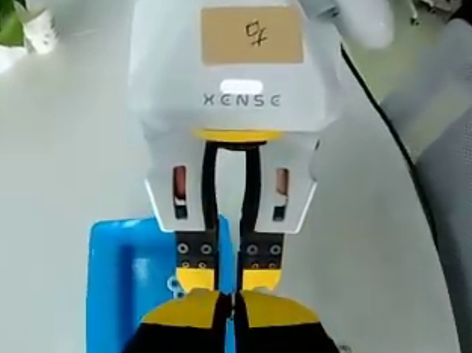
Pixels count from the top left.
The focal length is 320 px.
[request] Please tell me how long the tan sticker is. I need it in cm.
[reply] 2.5 centimetres
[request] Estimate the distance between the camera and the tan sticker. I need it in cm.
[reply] 7.6 centimetres
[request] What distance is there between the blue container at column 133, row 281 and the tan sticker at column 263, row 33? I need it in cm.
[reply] 27.2 centimetres
